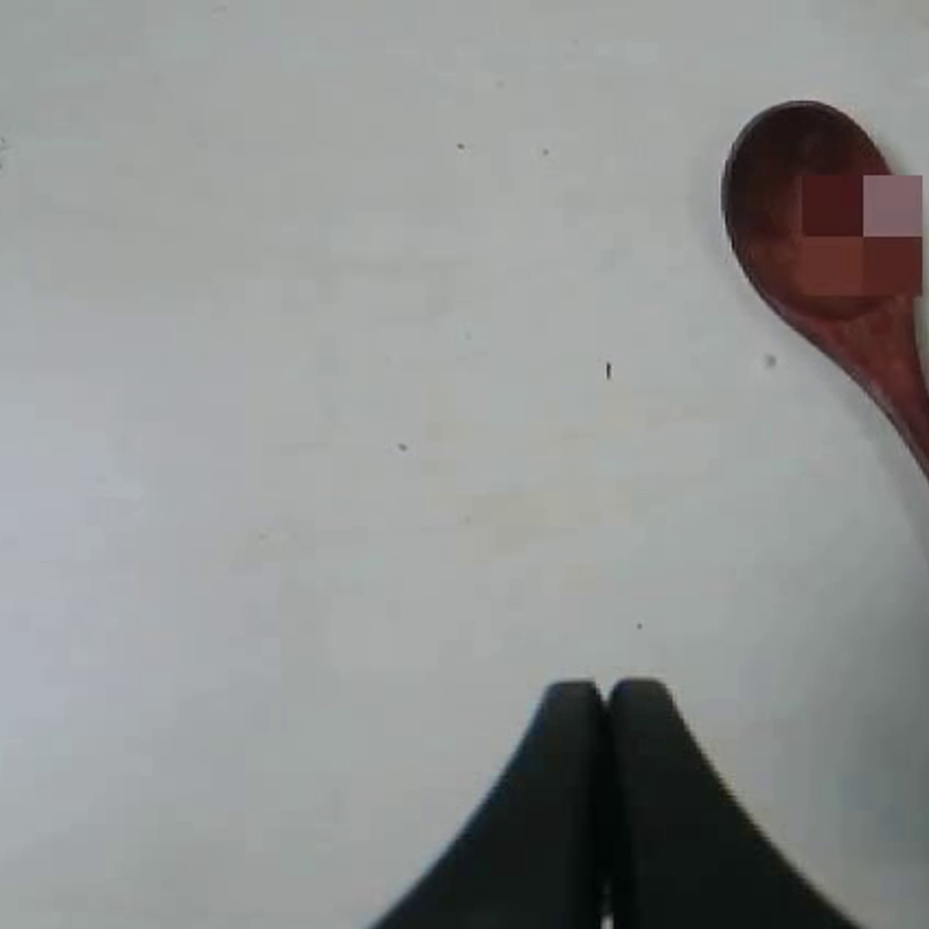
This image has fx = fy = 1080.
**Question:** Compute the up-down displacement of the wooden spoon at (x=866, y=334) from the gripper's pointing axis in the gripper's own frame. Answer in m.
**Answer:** I'd say 0.016 m up.

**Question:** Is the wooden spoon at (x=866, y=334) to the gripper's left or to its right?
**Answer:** Pretty sure it's right.

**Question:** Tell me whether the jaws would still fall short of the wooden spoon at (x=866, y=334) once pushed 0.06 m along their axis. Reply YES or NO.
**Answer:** YES

